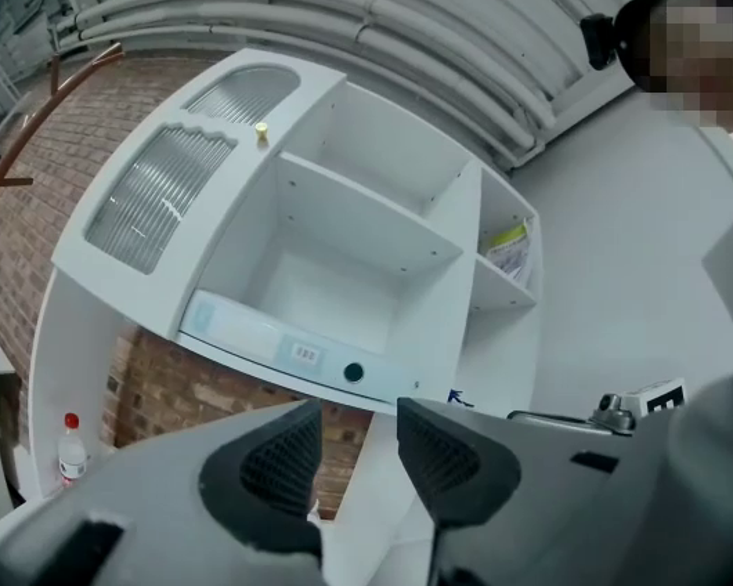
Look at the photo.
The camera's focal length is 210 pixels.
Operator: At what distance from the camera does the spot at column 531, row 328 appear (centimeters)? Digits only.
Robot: 45.0
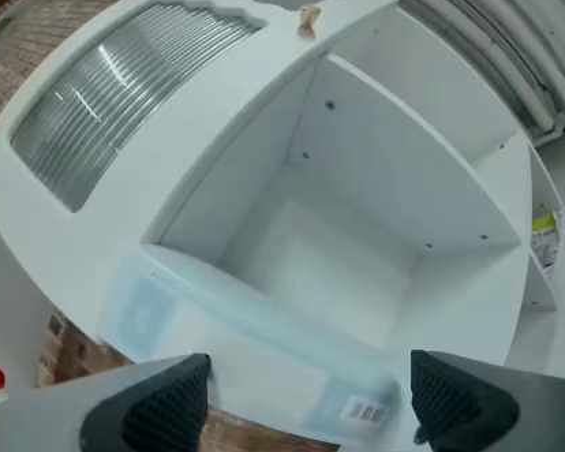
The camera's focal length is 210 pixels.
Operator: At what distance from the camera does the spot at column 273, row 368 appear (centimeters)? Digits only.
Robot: 10.4
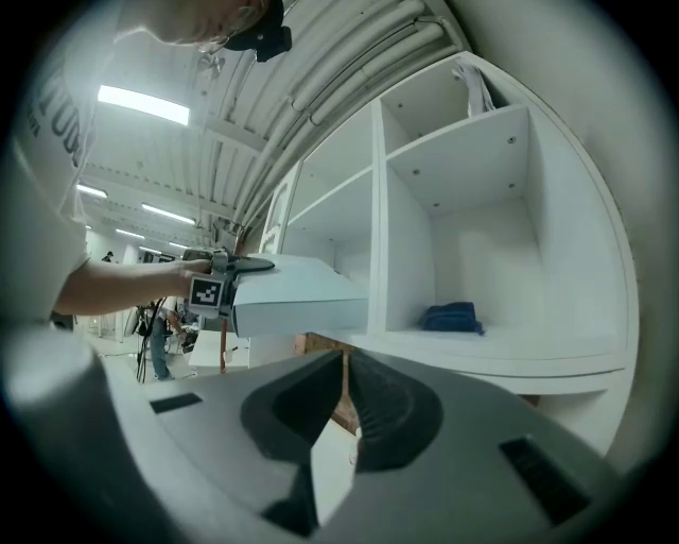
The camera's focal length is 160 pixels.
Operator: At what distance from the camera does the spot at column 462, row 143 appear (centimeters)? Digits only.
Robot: 18.1
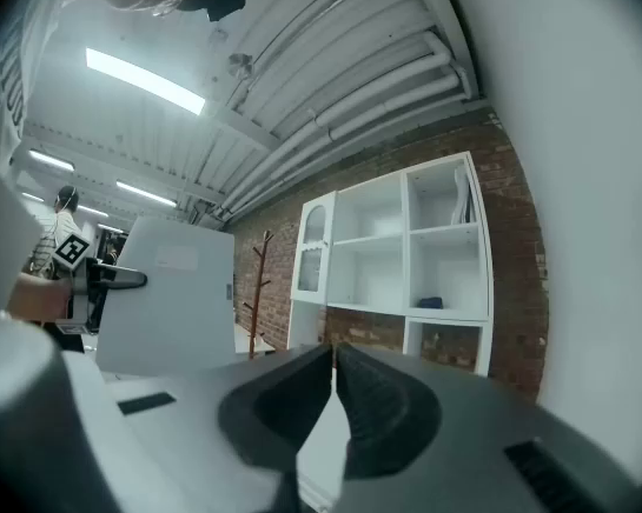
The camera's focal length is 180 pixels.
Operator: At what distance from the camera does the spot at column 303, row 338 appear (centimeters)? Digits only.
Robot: 110.7
